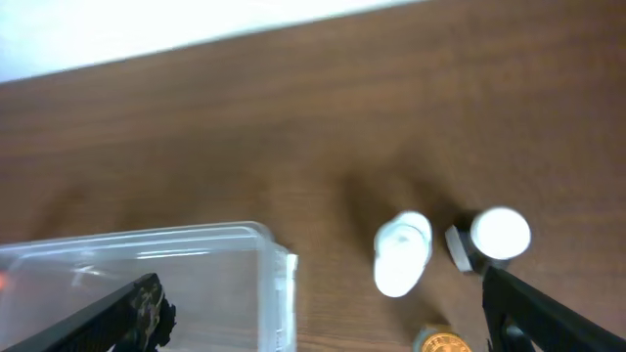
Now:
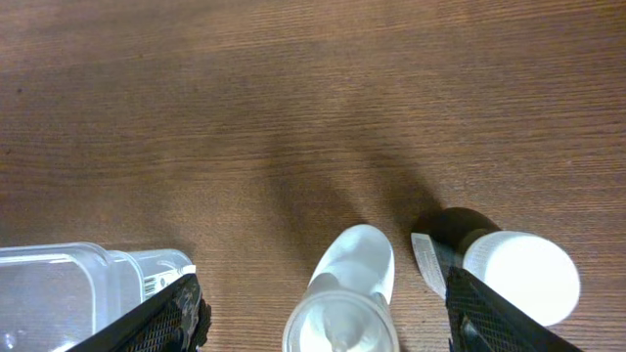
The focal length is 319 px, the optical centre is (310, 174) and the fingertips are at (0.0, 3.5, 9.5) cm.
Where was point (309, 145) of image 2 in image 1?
[371, 176]
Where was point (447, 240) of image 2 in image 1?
[463, 225]
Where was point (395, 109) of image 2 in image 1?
[432, 151]
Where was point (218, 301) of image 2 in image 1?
[309, 283]
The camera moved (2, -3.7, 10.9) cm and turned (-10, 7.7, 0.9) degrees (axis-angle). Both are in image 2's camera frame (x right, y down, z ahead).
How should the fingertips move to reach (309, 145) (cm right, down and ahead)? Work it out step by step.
In image 1: (371, 176)
Lens distortion: small
With the camera's turn undone = (371, 176) rotated by (10, -7.7, -0.9) degrees = (327, 120)
Shift in y = 120 − 145 = -25 px
Pixels from centre = 120 − 174 = -54 px
Depth = (focal length × move down − pixels from centre × move ahead) ÷ shift = (319 × (-3.7) − (-54) × 10.9) ÷ (-25) = (-1180.3 − (-588.6)) ÷ (-25) = -591.7 ÷ (-25) = 23.7 cm
Right of the camera = (x − centre x) × depth ÷ focal length = (309 − 310) × 23.7 ÷ 319 = -0.1 cm
Down from the camera = (y − centre y) × depth ÷ focal length = (145 − 174) × 23.7 ÷ 319 = -2.2 cm
From the fingertips = (right, down, depth) − fingertips = (-0.1, -2.2, 23.7) − (0.0, 3.5, 9.5) = (-0.1, -5.7, 14.2) cm
Would closing now pinch that exact spot? no
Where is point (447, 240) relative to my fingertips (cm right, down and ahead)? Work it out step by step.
In image 1: (463, 225)
Lens distortion: small
With the camera's turn undone = (463, 225) rotated by (10, -7.7, -0.9) degrees = (412, 166)
Shift in y = 166 − 240 = -74 px
Pixels from centre = 166 − 174 = -8 px
Depth = (focal length × move down − pixels from centre × move ahead) ÷ shift = (319 × (-3.7) − (-8) × 10.9) ÷ (-74) = (-1180.3 − (-87.2)) ÷ (-74) = -1093.1 ÷ (-74) = 14.8 cm
Right of the camera = (x − centre x) × depth ÷ focal length = (447 − 310) × 14.8 ÷ 319 = 6.4 cm
Down from the camera = (y − centre y) × depth ÷ focal length = (240 − 174) × 14.8 ÷ 319 = 3.1 cm
From the fingertips = (right, down, depth) − fingertips = (6.4, 3.1, 14.8) − (0.0, 3.5, 9.5) = (6.4, -0.4, 5.3) cm
Would closing now pinch that exact spot? no
